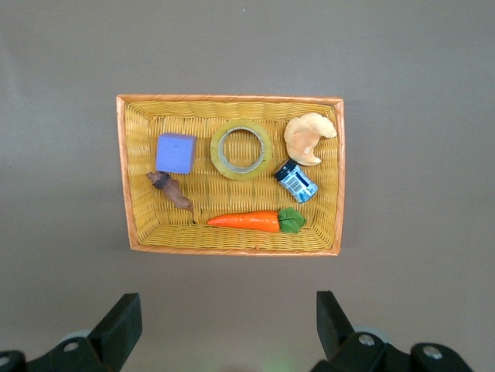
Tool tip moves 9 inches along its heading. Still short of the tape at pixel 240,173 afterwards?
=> Yes
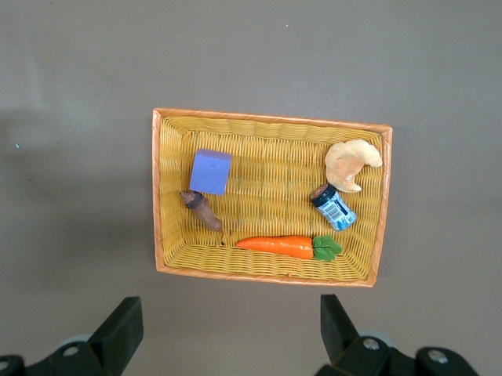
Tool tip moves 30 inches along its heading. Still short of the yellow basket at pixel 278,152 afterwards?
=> No
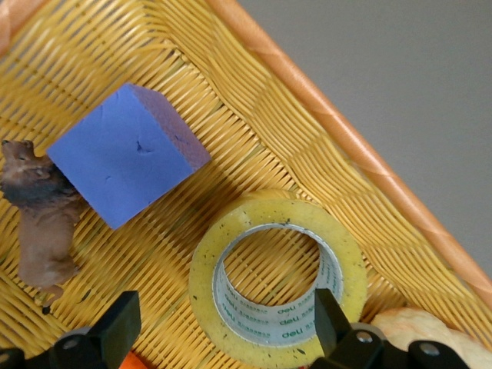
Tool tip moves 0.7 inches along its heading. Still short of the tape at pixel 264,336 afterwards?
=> Yes
